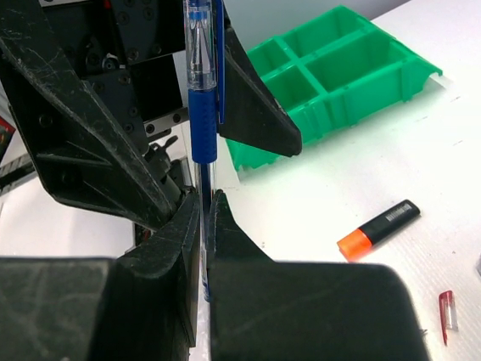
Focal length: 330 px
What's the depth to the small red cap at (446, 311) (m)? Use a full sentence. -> The small red cap at (446, 311) has a depth from the camera of 0.328 m.
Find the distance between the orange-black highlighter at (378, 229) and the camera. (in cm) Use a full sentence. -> The orange-black highlighter at (378, 229) is at a depth of 39.7 cm.
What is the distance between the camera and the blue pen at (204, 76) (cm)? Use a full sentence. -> The blue pen at (204, 76) has a depth from the camera of 11.7 cm.
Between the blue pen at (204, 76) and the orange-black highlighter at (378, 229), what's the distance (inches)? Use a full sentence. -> The actual distance between the blue pen at (204, 76) and the orange-black highlighter at (378, 229) is close to 14.2 in.
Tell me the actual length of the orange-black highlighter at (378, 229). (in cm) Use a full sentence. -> The true length of the orange-black highlighter at (378, 229), not its pixel size, is 10.7 cm.
